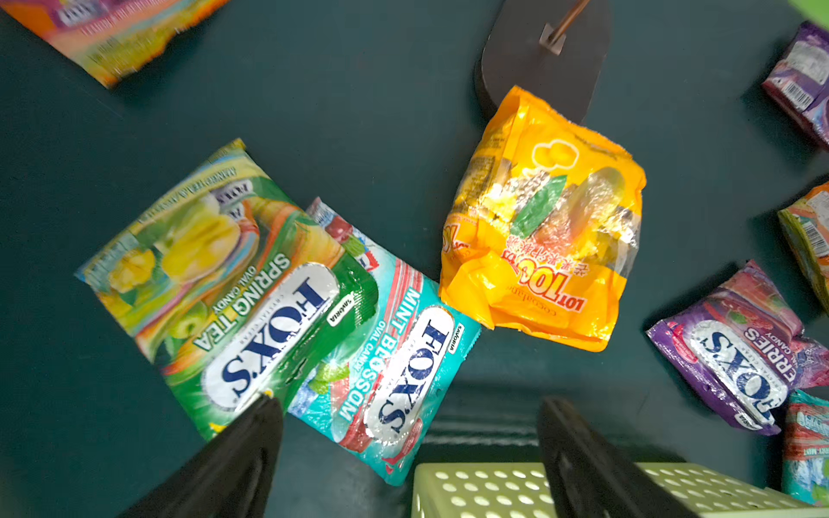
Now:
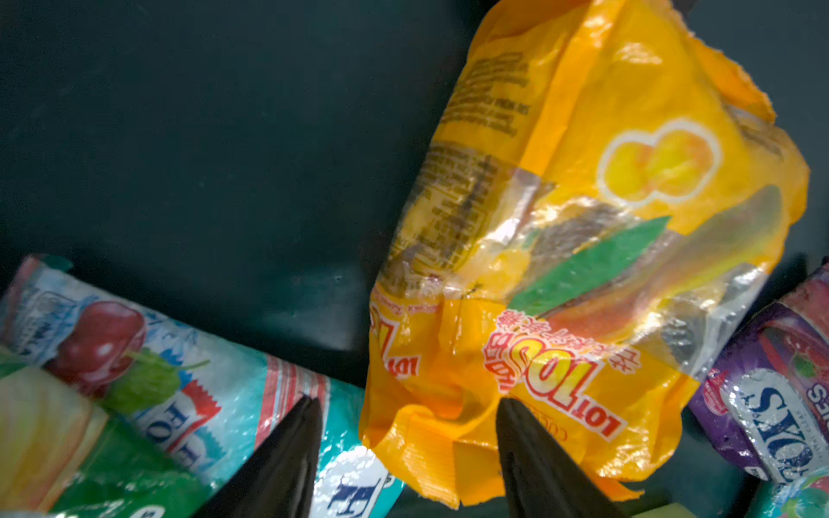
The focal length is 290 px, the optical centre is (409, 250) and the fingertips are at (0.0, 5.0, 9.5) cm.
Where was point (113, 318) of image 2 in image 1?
[343, 221]
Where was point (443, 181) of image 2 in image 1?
[476, 168]
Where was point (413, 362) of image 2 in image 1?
[466, 246]
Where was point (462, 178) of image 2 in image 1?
[483, 165]
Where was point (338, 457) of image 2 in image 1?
[428, 306]
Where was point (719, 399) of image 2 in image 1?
[687, 349]
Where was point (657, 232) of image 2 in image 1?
[564, 183]
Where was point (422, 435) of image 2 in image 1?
[472, 285]
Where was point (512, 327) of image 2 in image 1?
[515, 248]
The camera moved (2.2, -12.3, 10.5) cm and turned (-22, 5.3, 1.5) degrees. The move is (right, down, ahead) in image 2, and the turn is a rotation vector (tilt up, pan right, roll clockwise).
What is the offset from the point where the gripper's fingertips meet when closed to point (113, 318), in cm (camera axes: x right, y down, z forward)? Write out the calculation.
Same point in image 1: (343, 221)
Lens distortion: small
Without the rotation = (343, 221) rotated by (22, -5.3, -1.5) degrees = (301, 97)
Shift in y = 97 - 318 = -221 px
Pixels from centre = 97 - 250 = -153 px
Depth = (focal length · move down - pixels from centre · move ahead) / shift = (290 · (-12.3) - (-153) · 10.5) / (-221) = (-3567 - (-1606.5)) / (-221) = -1960.5 / (-221) = 8.9 cm
Right of the camera = (x - centre x) · depth / focal length = (113 - 409) · 8.9 / 290 = -9.1 cm
Down from the camera = (y - centre y) · depth / focal length = (318 - 250) · 8.9 / 290 = 2.1 cm
From the fingertips = (right, down, depth) - fingertips = (-9.1, 2.1, 8.9) - (0.0, 5.0, 9.5) = (-9.1, -2.9, -0.6) cm
If I closed now, would that point be between the fingertips? no
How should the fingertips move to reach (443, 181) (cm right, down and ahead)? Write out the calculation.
Same point in image 1: (476, 168)
Lens distortion: small, but non-square pixels can throw off triangulation
Depth by eye ≈ 9.0 cm
Right of the camera = (x - centre x) · depth / focal length = (443 - 409) · 9.0 / 290 = 1.1 cm
Down from the camera = (y - centre y) · depth / focal length = (181 - 250) · 9.0 / 290 = -2.1 cm
From the fingertips = (right, down, depth) - fingertips = (1.1, -2.1, 9.0) - (0.0, 5.0, 9.5) = (1.1, -7.1, -0.5) cm
If I closed now, would that point be between the fingertips? no
